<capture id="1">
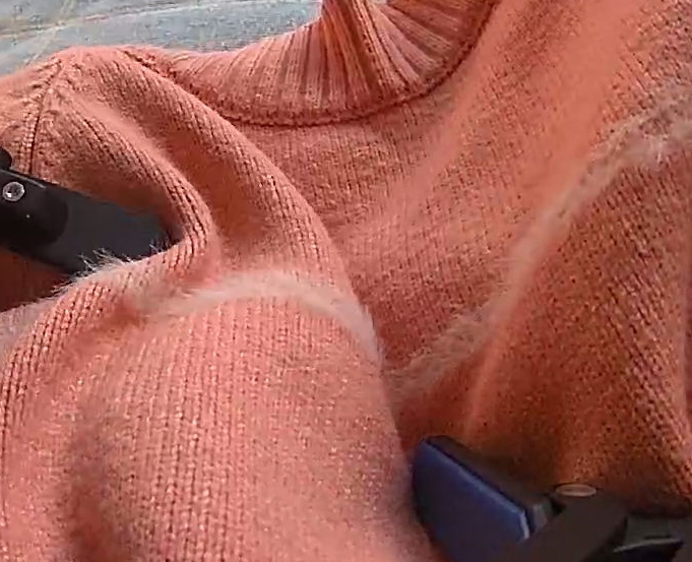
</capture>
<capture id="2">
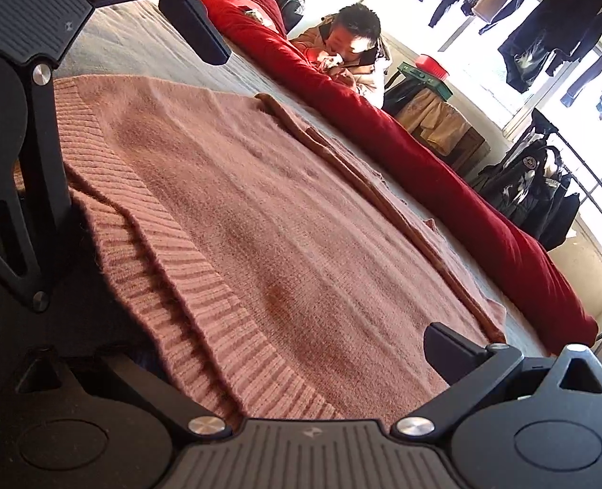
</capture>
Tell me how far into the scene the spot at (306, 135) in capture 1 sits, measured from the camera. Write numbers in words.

Eighteen centimetres.

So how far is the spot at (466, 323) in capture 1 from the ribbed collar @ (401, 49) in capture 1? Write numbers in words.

Eight centimetres.

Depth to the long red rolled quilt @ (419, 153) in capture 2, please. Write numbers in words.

Seventy-eight centimetres.

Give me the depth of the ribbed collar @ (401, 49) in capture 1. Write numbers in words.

Eighteen centimetres.

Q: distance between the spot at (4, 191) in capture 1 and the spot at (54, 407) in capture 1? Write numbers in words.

Six centimetres.

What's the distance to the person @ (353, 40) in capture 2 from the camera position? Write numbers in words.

One hundred six centimetres.

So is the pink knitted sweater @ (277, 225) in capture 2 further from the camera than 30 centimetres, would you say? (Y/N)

N.

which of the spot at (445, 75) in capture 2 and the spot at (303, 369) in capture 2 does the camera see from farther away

The spot at (445, 75) in capture 2.

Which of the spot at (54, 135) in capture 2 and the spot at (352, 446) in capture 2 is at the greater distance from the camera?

The spot at (54, 135) in capture 2.

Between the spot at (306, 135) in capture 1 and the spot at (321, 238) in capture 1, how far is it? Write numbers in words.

Four centimetres.

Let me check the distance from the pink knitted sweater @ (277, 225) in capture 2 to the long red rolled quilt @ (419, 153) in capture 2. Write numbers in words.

Sixty-five centimetres.

